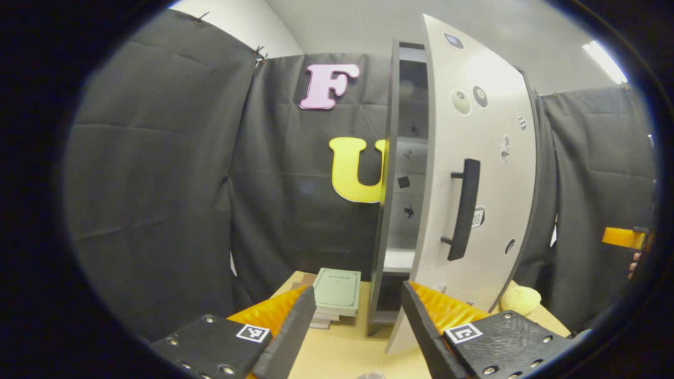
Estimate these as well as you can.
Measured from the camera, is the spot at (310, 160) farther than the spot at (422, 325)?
Yes
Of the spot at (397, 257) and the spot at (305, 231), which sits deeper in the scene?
The spot at (305, 231) is more distant.
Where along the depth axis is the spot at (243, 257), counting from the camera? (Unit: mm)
The depth is 937 mm.
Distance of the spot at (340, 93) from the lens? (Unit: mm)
920 mm from the camera.
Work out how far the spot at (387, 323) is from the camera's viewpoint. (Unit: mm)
Depth: 434 mm.
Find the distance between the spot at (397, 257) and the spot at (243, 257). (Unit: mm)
Roughly 831 mm in a straight line.
